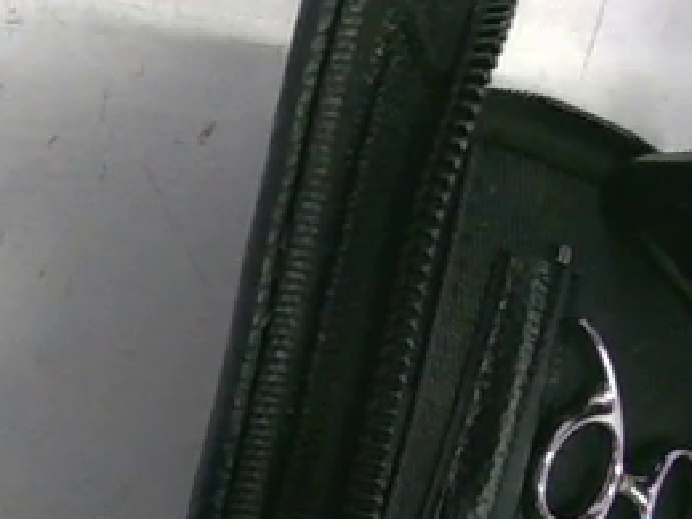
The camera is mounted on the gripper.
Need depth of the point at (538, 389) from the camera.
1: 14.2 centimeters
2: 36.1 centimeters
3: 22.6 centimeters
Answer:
3: 22.6 centimeters
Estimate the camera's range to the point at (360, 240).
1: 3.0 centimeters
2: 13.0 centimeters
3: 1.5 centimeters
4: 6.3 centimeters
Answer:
2: 13.0 centimeters
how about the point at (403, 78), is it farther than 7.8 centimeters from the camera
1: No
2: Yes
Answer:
2: Yes
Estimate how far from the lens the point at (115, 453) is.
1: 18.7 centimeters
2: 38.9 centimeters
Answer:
1: 18.7 centimeters
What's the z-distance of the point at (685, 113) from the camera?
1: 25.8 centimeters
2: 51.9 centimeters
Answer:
1: 25.8 centimeters
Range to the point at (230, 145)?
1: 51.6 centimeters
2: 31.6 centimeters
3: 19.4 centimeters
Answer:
3: 19.4 centimeters
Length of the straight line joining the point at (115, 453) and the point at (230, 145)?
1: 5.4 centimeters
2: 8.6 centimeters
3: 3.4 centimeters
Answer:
1: 5.4 centimeters
